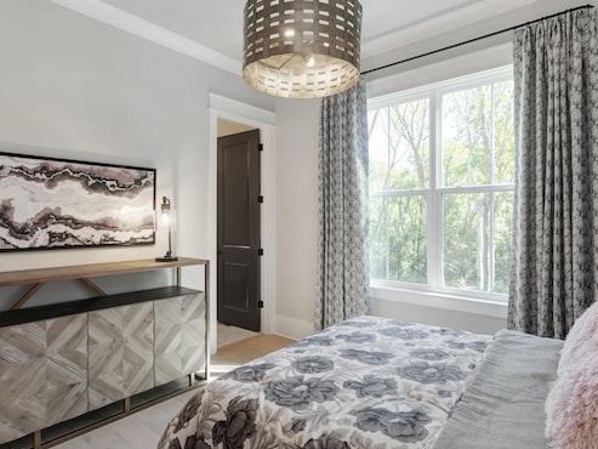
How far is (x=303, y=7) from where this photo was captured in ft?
4.75

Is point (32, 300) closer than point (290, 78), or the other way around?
point (290, 78)

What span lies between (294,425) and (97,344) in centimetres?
169

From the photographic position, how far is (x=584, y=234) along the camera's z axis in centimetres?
248

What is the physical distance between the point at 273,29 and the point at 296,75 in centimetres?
38

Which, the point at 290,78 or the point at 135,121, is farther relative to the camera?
the point at 135,121

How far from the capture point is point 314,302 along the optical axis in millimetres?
3998

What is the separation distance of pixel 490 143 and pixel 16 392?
356 centimetres

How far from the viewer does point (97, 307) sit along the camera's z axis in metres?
2.49

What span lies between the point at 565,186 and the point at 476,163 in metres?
0.74

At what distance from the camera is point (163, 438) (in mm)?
1555

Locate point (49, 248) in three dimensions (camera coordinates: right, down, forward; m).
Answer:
(-1.70, 0.16, 2.60)

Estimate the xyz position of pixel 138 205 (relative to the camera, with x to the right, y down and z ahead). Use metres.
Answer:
(-1.30, -0.15, 3.11)

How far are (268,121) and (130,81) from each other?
5.15ft

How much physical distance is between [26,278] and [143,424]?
3.85ft

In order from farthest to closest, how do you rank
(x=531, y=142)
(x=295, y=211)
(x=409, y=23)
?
(x=295, y=211) → (x=409, y=23) → (x=531, y=142)

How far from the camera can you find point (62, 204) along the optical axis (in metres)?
2.67

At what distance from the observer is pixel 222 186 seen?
477 centimetres

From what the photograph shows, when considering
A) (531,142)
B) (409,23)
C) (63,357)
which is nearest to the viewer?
(63,357)

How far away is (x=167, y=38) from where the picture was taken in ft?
10.7

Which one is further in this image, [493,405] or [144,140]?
[144,140]

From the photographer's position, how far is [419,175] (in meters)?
3.44

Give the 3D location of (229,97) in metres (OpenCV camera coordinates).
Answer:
(-0.70, -1.28, 3.87)
